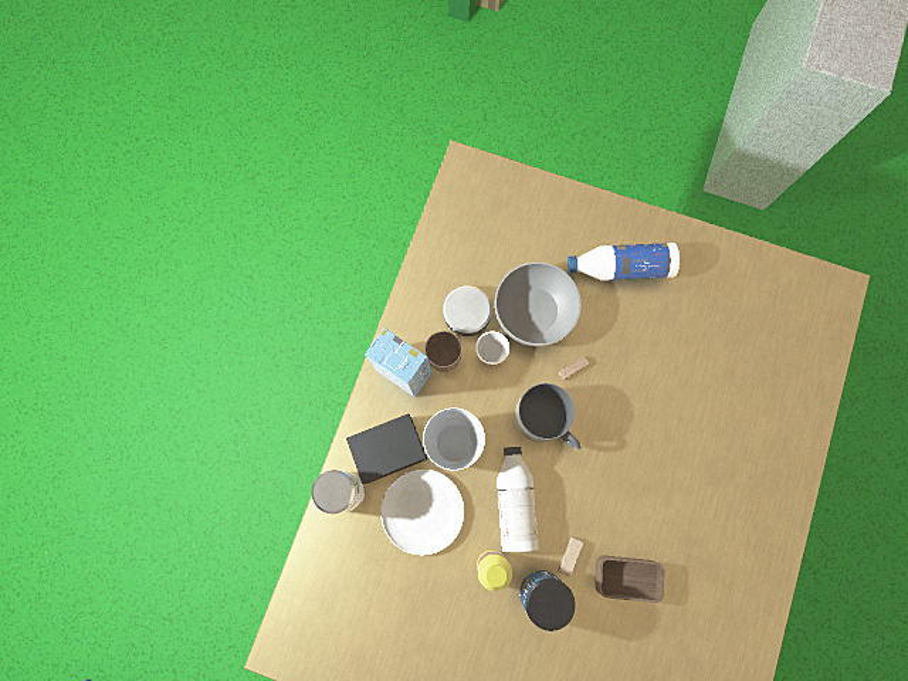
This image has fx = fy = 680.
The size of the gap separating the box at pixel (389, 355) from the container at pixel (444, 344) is 8 millimeters.
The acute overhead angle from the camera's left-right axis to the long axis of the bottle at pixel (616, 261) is 2°.
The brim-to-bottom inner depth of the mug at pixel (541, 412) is 77 millimeters.
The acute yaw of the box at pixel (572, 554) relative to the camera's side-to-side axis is 66°.
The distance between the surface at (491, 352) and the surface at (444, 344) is 84 millimeters.
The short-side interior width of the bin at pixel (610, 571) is 54 millimeters.
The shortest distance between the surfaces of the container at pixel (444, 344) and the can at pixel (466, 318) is 12 millimeters.
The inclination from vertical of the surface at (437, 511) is 90°.
